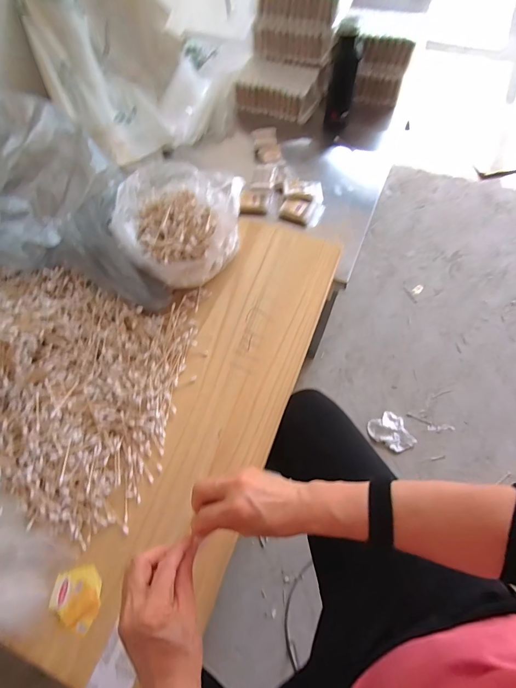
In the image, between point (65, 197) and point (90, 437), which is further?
point (65, 197)

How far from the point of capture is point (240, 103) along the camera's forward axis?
3.003 feet

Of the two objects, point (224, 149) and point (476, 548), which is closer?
point (476, 548)

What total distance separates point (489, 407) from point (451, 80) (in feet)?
4.610

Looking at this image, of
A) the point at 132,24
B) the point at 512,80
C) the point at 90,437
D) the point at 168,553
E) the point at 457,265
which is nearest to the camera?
the point at 168,553

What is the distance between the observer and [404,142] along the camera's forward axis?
1.476 m

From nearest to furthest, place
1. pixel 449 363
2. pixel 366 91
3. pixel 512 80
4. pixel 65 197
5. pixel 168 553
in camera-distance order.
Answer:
pixel 168 553 < pixel 65 197 < pixel 366 91 < pixel 449 363 < pixel 512 80

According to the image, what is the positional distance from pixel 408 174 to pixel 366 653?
1458mm

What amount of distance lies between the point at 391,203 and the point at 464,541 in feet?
4.154

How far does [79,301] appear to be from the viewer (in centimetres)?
60.5

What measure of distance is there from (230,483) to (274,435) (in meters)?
0.199

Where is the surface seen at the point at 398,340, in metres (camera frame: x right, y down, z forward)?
(0.438, -0.009, 1.096)

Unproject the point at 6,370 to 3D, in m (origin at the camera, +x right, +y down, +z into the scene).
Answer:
(-0.380, 0.040, 0.532)

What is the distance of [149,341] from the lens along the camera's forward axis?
610mm

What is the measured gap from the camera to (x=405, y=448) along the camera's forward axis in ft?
3.166

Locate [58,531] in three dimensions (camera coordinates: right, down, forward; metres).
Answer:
(-0.277, 0.261, 0.489)

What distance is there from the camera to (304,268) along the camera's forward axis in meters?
0.657

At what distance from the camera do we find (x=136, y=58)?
81.9 cm

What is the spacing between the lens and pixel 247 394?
1.882 feet

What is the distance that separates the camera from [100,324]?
59.8 cm

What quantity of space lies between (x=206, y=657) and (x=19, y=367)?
751mm

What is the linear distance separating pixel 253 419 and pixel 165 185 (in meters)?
0.429
